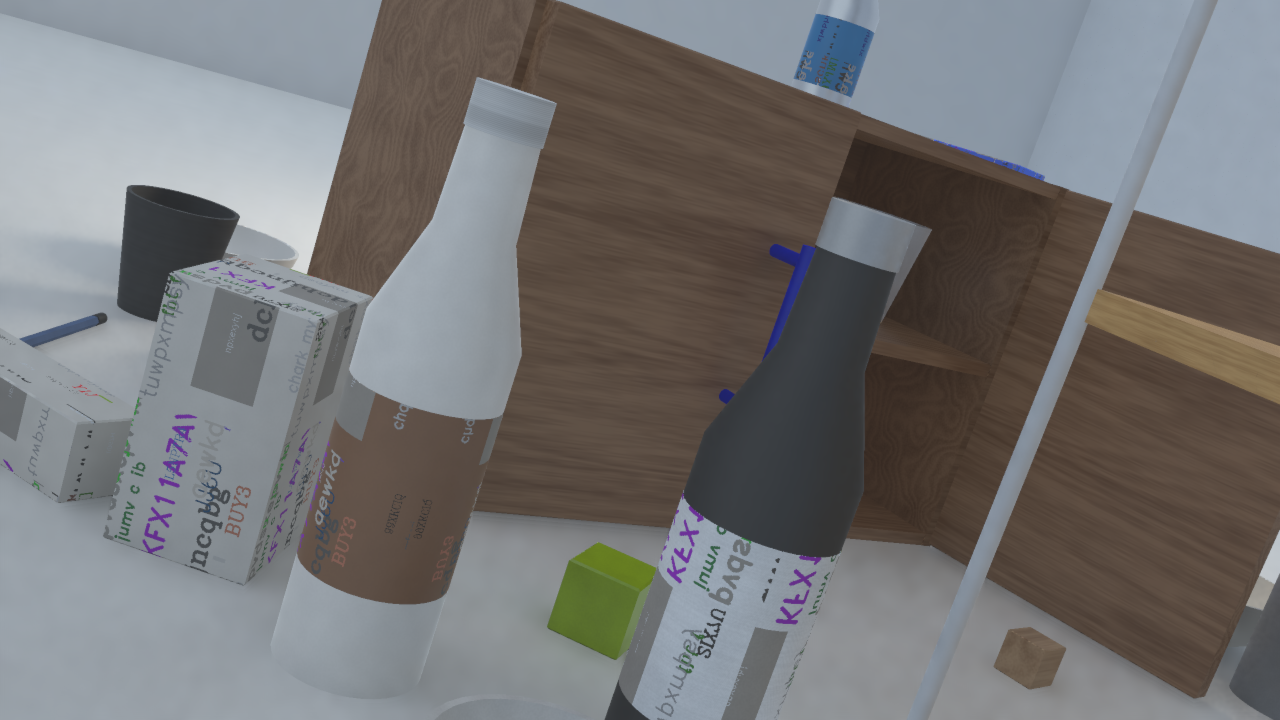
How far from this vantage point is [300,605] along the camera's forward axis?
18.74 inches

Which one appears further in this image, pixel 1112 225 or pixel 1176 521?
pixel 1176 521

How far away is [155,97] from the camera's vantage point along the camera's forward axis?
2.04m

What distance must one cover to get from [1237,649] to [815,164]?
0.51m

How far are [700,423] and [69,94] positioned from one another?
1.36 meters

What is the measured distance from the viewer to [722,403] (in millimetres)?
767

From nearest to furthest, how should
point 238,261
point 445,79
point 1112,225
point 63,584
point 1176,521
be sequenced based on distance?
point 63,584, point 1112,225, point 238,261, point 445,79, point 1176,521

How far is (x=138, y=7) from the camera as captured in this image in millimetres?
2689

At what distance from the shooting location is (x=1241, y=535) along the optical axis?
776 mm

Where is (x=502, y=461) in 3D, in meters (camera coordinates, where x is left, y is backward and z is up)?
(0.075, -0.699, -0.056)

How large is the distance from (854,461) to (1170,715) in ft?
1.42

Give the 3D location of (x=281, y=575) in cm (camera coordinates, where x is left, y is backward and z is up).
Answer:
(15.6, -55.5, -9.4)

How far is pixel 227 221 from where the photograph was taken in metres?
0.86

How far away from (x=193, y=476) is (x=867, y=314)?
0.29 meters

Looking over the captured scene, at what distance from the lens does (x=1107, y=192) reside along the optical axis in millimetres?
4182

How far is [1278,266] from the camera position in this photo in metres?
0.78

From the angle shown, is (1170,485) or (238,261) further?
(1170,485)
